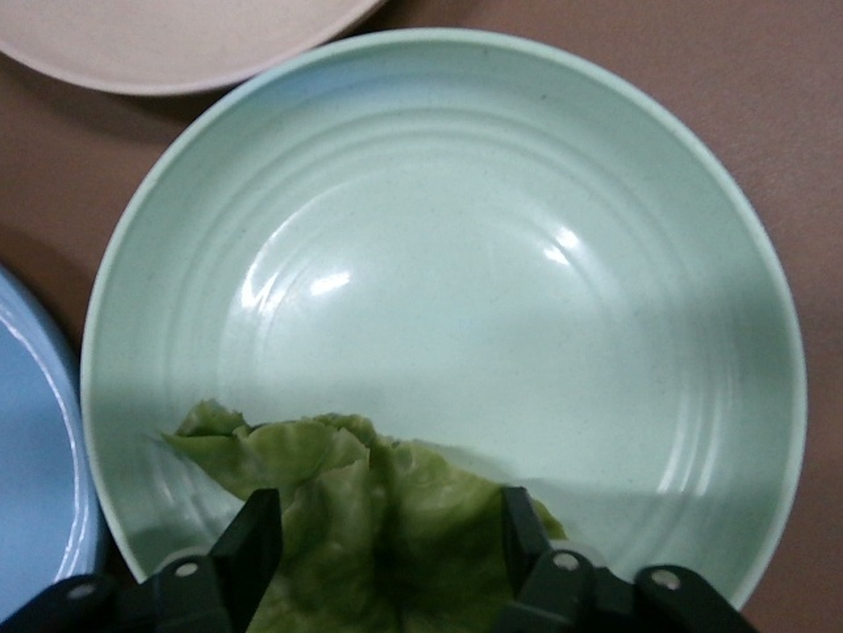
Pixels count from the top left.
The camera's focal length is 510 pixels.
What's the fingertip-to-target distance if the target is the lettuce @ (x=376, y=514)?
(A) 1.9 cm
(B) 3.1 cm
(A)
